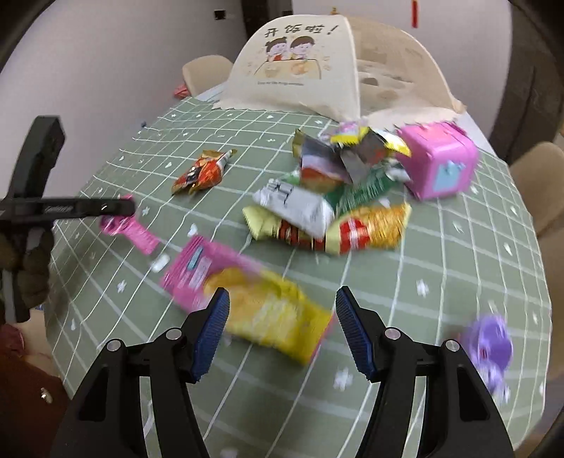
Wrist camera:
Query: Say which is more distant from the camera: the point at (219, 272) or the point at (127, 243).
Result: My answer is the point at (127, 243).
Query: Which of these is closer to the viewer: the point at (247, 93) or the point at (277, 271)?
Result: The point at (277, 271) sits closer.
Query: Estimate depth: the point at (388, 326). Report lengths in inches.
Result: 6.0 inches from the camera.
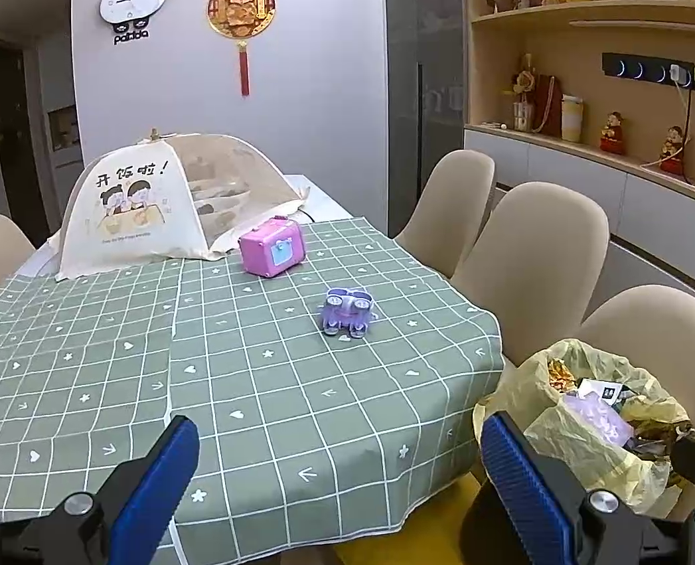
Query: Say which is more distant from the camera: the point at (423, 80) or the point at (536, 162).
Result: My answer is the point at (423, 80).
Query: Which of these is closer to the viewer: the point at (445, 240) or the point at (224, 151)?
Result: The point at (224, 151) sits closer.
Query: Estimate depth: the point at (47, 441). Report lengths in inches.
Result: 13.1 inches from the camera.
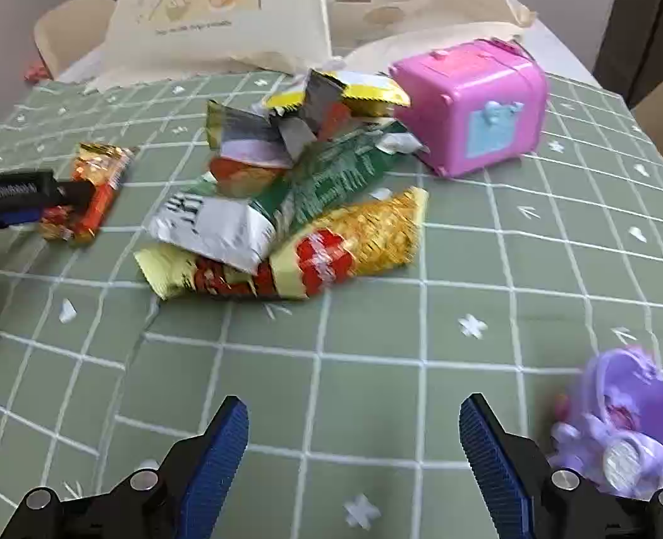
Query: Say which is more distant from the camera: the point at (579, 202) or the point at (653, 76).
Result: My answer is the point at (653, 76).
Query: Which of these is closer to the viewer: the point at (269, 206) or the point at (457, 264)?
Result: The point at (269, 206) sits closer.
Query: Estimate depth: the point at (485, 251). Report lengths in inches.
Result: 8.7 inches from the camera.
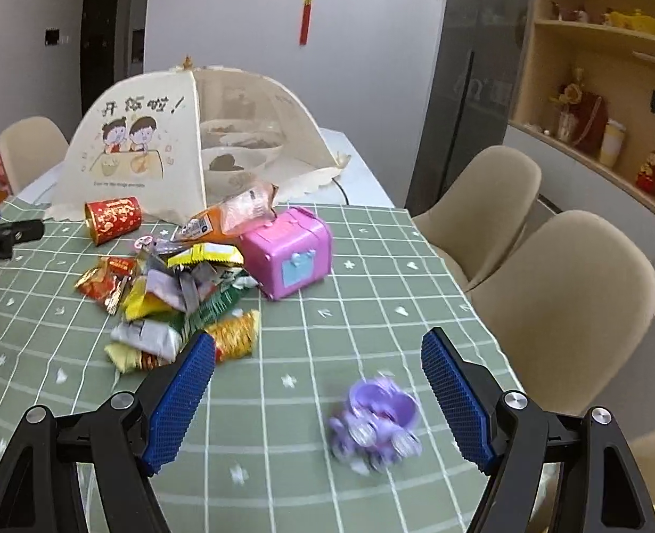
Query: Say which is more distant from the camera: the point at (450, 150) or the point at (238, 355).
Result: My answer is the point at (450, 150).
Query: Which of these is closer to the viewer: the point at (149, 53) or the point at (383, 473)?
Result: The point at (383, 473) sits closer.
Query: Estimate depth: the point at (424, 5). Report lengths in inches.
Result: 58.1 inches from the camera.
